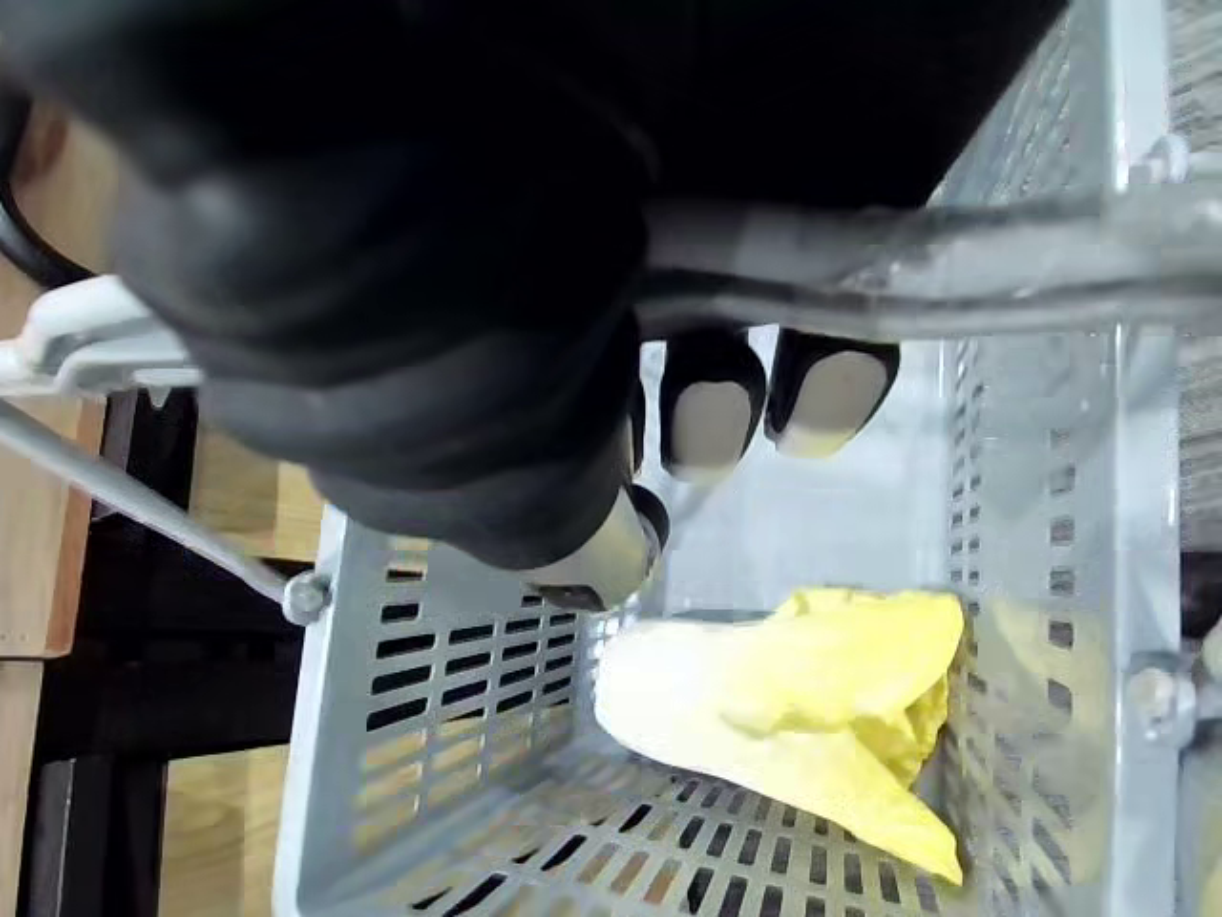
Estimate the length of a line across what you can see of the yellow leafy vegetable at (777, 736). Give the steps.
Actual size ~ 15.8 cm
Endpoints: (613, 736), (934, 736)
Size in pixels = 934 - 613 = 321 px
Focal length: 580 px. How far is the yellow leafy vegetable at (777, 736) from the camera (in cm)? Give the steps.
Distance from the camera = focal length * actual size / size in pixels = 580 * 15.8 / 321 = 28.5 cm
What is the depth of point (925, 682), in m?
0.243
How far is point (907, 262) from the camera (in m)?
0.061
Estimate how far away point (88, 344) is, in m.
0.094
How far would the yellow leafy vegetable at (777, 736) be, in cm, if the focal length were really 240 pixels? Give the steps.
Distance from the camera = focal length * actual size / size in pixels = 240 * 15.8 / 321 = 11.8 cm
